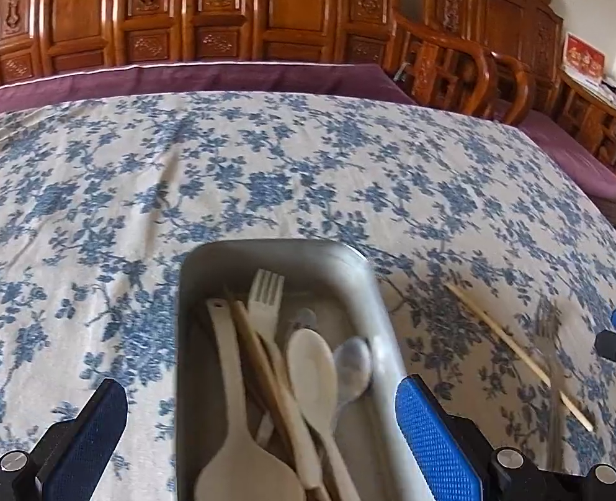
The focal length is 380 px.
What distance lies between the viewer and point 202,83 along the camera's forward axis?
0.889 meters

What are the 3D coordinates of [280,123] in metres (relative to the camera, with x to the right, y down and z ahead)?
(-0.035, -0.177, 0.510)

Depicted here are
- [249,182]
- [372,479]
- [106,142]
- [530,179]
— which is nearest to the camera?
[372,479]

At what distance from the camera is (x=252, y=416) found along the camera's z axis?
21.0cm

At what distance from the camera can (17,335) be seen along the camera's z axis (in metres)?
0.218

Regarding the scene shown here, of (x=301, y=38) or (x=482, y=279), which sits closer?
(x=482, y=279)

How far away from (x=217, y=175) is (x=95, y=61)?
984 mm

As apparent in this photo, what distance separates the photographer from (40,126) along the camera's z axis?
0.442m

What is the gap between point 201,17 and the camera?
999 millimetres

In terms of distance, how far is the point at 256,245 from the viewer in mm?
251

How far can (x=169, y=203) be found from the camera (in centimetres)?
35.0

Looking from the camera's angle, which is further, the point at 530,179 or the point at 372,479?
the point at 530,179

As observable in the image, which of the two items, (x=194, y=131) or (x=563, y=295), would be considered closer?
(x=563, y=295)

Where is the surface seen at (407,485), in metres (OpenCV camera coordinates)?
(0.059, 0.129, 0.179)

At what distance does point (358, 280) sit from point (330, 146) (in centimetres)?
26.8

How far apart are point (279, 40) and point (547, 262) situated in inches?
41.18

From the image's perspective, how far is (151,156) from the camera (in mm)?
409

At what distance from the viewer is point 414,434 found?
0.327 ft

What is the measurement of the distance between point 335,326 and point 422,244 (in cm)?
14.4

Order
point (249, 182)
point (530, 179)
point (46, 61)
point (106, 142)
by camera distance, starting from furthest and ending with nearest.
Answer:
1. point (46, 61)
2. point (530, 179)
3. point (106, 142)
4. point (249, 182)

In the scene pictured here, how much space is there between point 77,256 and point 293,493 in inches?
10.03

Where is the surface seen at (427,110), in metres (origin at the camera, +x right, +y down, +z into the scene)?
(0.227, -0.262, 0.658)

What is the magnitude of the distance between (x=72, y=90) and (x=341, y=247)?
3.156ft
